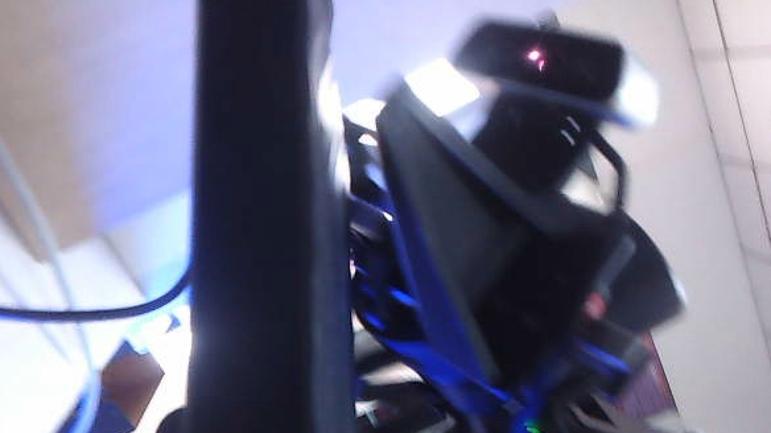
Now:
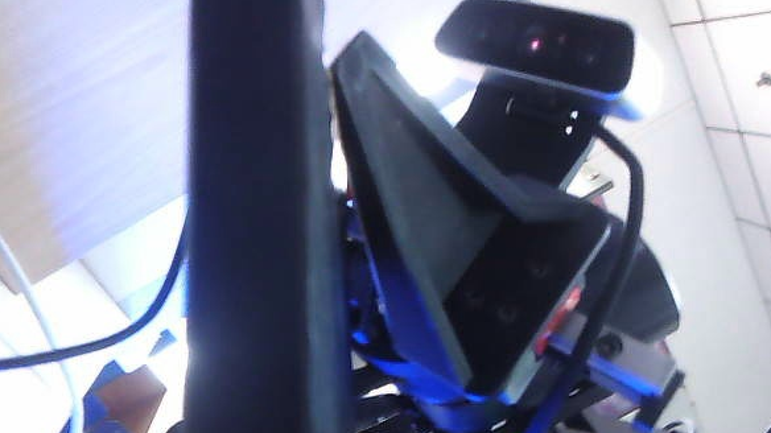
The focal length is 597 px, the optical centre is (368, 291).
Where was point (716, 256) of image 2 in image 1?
[719, 283]
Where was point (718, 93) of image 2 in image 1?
[734, 121]
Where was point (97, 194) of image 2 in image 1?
[130, 168]
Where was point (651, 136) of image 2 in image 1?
[663, 159]
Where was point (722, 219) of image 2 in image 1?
[728, 247]
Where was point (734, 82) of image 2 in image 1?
[750, 111]
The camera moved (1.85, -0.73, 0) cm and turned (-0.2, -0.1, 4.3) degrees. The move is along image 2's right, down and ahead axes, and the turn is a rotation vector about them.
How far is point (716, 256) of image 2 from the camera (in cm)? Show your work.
Same point in image 1: (719, 283)
Lens distortion: small
Without the rotation = (719, 283) rotated by (0.2, 0.1, -4.3) degrees = (719, 255)
Parallax in x = 719 − 716 = 3 px, too small to triangulate
Depth ≈ 464.7 cm
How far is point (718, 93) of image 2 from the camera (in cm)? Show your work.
Same point in image 1: (734, 121)
Lens distortion: small
Without the rotation = (734, 121) rotated by (0.2, 0.1, -4.3) degrees = (722, 91)
Parallax in x = 722 − 718 = 4 px, too small to triangulate
Depth ≈ 418.3 cm
